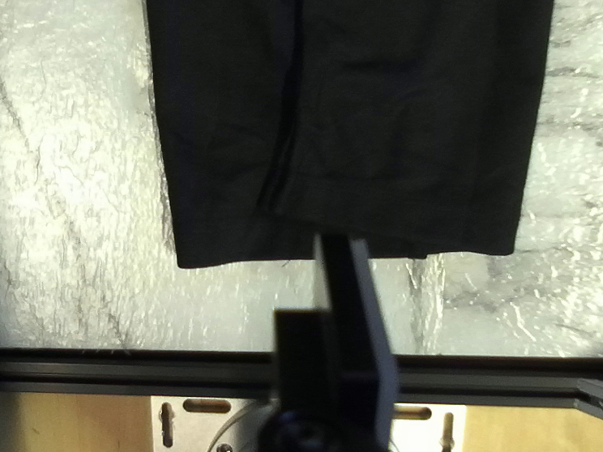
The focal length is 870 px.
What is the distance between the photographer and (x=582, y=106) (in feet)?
1.551

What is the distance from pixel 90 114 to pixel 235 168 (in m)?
0.084

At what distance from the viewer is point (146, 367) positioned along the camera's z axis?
51.3 cm

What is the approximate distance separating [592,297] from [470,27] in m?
0.164

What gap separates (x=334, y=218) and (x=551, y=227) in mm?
117

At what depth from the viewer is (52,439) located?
1.777 ft

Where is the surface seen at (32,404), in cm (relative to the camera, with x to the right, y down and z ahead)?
(-16.5, 11.0, 53.2)

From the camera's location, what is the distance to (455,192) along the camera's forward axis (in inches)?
18.79

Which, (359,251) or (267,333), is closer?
(359,251)

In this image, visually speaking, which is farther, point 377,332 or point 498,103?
point 498,103

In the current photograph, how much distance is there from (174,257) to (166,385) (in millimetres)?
76

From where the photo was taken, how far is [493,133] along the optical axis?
470 millimetres

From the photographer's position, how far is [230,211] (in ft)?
1.570

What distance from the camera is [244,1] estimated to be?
45.5 centimetres

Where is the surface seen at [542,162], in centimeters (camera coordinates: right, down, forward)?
(12.6, -3.3, 48.1)

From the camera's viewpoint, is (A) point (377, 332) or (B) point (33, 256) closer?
(A) point (377, 332)

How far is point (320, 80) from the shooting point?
0.464 metres

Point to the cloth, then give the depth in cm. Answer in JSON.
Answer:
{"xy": [369, 28], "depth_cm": 45.7}

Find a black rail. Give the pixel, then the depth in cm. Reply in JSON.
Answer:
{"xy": [28, 373], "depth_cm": 51.0}
